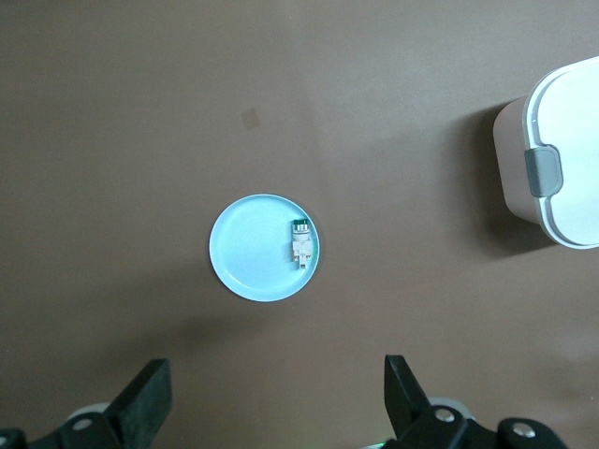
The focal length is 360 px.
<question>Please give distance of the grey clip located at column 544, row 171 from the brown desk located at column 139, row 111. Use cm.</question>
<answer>59.9</answer>
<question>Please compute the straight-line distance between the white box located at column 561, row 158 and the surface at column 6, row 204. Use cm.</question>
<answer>84.4</answer>
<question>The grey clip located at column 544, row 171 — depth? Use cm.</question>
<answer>45.6</answer>
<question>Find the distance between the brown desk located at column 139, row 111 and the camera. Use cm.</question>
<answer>58.8</answer>
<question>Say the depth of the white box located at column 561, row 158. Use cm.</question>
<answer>45.3</answer>
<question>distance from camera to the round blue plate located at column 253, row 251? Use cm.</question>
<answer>62.4</answer>
